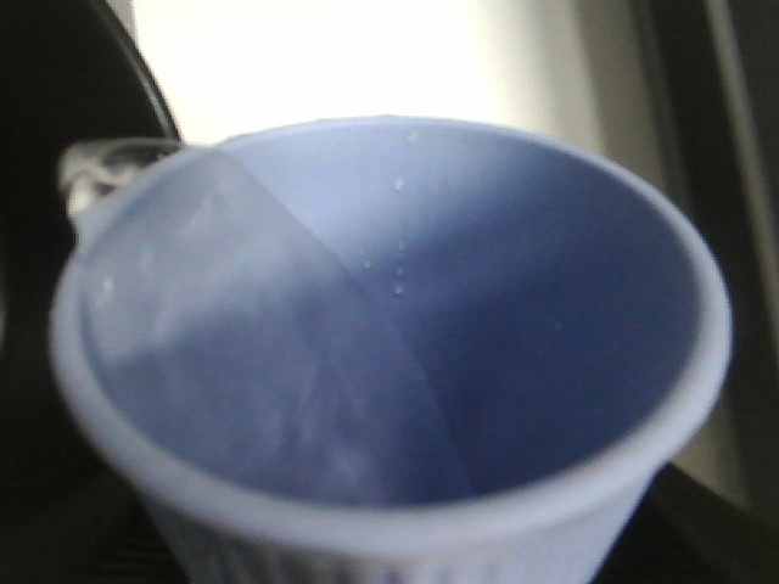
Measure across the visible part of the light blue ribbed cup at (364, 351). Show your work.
True span: about 7.7 cm
Edges: (51, 351), (729, 351)
Apparent span = 729 - 51 = 678 px
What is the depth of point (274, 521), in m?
0.07
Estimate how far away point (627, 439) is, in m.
0.06
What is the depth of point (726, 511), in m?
0.07
